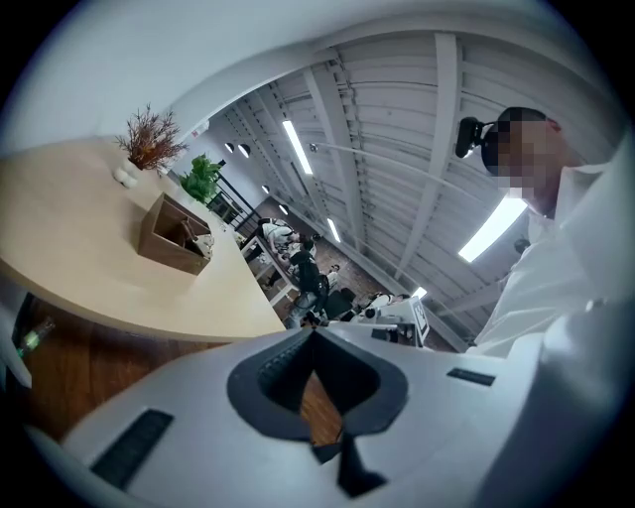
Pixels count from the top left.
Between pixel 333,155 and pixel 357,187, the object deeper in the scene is pixel 357,187.
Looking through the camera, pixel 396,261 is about 3.81 meters away.
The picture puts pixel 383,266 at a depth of 4.32 meters.
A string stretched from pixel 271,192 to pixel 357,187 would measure 3.18 meters.
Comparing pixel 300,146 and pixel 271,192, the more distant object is pixel 271,192.
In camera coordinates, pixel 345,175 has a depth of 2.54 meters.
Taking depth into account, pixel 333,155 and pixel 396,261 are 3.09 meters apart.
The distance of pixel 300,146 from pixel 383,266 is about 3.84 meters.
